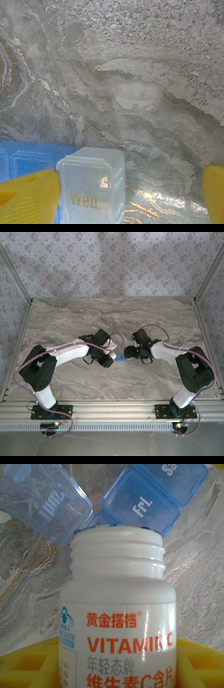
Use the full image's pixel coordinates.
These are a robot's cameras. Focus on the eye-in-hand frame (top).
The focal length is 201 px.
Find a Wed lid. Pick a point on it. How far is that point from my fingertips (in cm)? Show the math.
Where the fingertips would meet: at (130, 177), depth ≈ 9.3 cm
Wed lid: at (92, 183), depth ≈ 9.2 cm
Forward = object depth - fingertip depth = 9.2 - 9.3 = -0.1 cm
Right of the fingertips ≈ -1.8 cm
Down from the fingertips ≈ 0.3 cm
Distance = √(forward² + right² + down²) = √((-0.1)² + (-1.8)² + 0.3²) = 1.8 cm
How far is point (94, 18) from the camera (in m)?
0.108
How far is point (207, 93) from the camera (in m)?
0.095
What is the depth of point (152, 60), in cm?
10.1
